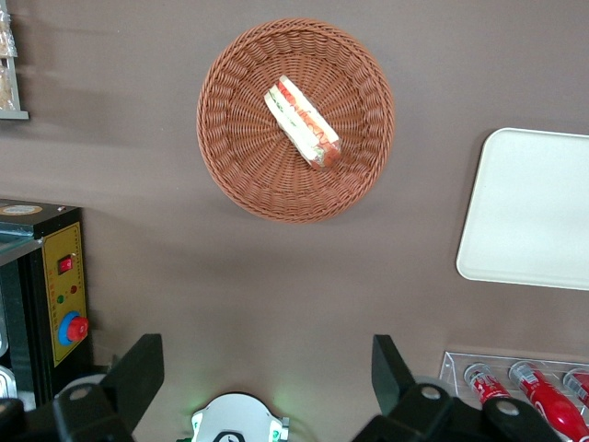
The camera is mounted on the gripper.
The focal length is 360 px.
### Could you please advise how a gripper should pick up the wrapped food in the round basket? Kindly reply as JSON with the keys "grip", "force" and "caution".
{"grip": "close the fingers across its narrow sides near the middle", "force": "gentle", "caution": "avoid squashing the filling or tearing the wrapper"}

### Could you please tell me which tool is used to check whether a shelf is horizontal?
A spirit level

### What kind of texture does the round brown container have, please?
A woven texture

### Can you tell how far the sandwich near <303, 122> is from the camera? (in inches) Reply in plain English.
That's 19.3 inches.

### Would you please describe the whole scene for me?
A round brown basket holding a wrapped sandwich sits on a plain greyish-brown surface, with a pale rectangular tray to its right. On the left is a black machine with a yellow panel, and red bottles lie in a clear container at the lower right. The dark fingers of a gripper and a white rounded device are visible along the bottom edge.

